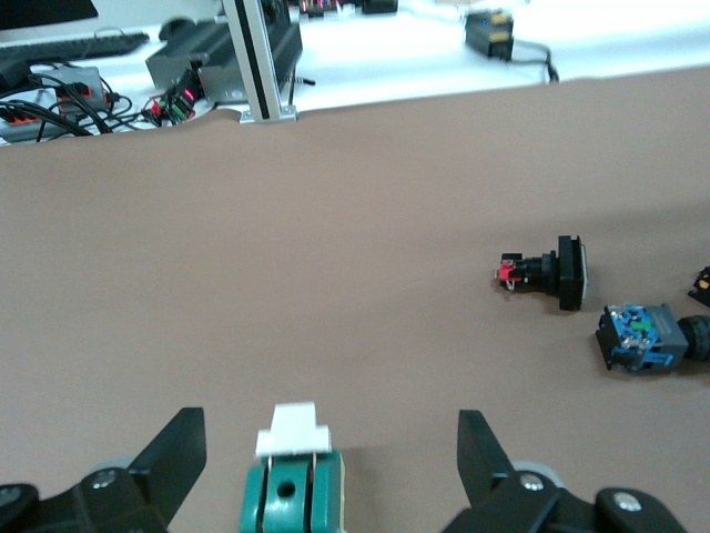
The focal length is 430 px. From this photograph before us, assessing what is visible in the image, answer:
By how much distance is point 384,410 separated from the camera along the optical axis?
0.28 meters

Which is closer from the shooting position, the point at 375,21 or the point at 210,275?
the point at 210,275

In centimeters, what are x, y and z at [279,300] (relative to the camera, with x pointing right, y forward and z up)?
(-6.5, 35.4, -2.4)

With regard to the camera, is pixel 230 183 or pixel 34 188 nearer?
pixel 230 183

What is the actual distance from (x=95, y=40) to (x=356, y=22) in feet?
2.09

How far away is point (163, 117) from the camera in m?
0.66

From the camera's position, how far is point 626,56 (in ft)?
2.37

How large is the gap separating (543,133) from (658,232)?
202 mm

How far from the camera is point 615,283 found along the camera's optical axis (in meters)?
0.34

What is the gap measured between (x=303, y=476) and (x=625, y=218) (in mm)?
364

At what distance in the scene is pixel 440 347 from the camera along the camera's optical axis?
0.31 m

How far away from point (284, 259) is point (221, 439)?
17.0cm

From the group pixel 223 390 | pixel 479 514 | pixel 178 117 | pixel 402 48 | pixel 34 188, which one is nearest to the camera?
pixel 479 514

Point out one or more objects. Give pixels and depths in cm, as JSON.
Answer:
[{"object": "load switch", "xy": [290, 493], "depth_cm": 20.4}]

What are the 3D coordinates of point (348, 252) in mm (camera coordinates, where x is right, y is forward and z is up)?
(-9, 391, 17)

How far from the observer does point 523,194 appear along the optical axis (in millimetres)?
434

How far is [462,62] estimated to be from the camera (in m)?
0.76

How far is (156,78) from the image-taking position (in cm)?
74.7
